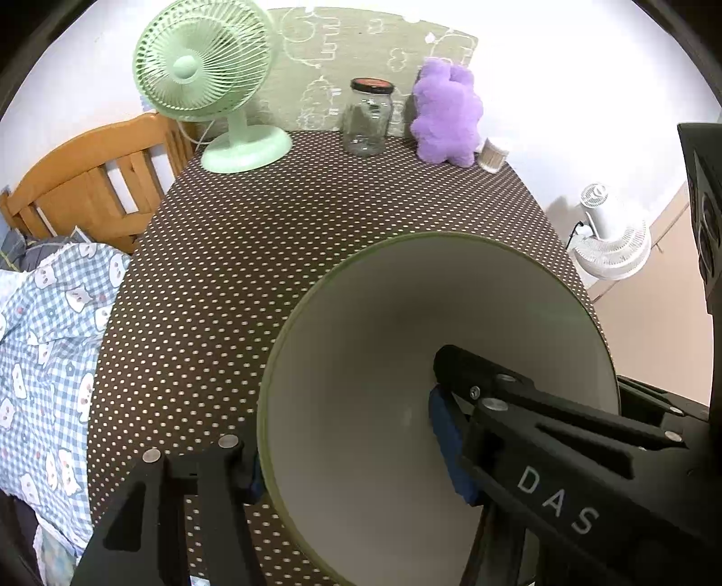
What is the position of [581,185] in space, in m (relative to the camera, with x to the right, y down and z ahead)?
(0.688, -0.403, 0.603)

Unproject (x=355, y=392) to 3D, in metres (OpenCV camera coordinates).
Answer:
(-0.003, 0.031, 0.106)

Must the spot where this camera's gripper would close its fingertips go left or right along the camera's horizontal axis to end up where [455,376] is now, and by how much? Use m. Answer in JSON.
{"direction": "right", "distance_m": 0.038}

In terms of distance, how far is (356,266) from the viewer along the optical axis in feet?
0.30

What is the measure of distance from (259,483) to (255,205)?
1.191 ft

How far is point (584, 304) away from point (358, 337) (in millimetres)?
434

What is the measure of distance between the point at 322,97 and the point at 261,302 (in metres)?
0.45

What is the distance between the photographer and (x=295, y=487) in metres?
0.07

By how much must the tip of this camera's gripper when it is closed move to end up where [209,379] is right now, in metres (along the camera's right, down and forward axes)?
(-0.144, 0.027, 0.096)

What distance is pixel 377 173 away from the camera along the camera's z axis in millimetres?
416

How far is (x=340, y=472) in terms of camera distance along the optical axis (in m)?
0.09

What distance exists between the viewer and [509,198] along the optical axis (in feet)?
1.48

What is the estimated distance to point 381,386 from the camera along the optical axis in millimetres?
114

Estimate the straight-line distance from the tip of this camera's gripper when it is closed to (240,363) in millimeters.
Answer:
159

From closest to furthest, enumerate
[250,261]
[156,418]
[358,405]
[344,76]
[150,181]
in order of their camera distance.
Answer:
[358,405], [156,418], [250,261], [344,76], [150,181]

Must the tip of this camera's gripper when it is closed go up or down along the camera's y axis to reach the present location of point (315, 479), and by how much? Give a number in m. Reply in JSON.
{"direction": "down", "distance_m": 0.018}

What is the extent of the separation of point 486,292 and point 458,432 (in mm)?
59

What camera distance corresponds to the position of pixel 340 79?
0.39 m

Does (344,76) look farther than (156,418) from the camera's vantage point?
Yes

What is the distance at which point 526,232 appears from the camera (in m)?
0.40

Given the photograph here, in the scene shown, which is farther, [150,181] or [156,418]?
[150,181]

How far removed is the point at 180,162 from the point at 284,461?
0.66 metres

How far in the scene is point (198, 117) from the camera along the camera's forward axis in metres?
0.27

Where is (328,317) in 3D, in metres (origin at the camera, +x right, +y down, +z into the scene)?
(-0.011, 0.001, 0.090)

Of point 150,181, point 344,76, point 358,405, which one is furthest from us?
point 150,181

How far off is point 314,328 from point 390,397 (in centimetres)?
5.2

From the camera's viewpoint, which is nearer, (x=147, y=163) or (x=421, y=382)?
(x=421, y=382)
